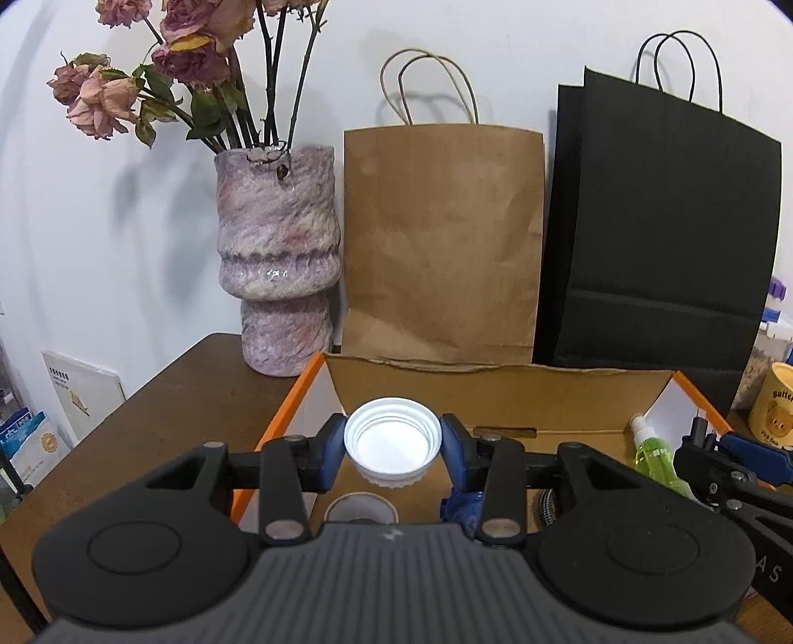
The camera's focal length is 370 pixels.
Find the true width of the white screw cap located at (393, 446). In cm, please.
Approximately 3.4 centimetres.
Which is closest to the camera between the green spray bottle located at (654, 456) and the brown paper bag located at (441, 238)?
The green spray bottle.
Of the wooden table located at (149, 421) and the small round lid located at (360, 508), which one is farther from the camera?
The wooden table.
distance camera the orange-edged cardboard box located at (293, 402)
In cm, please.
Approximately 23.3 centimetres.
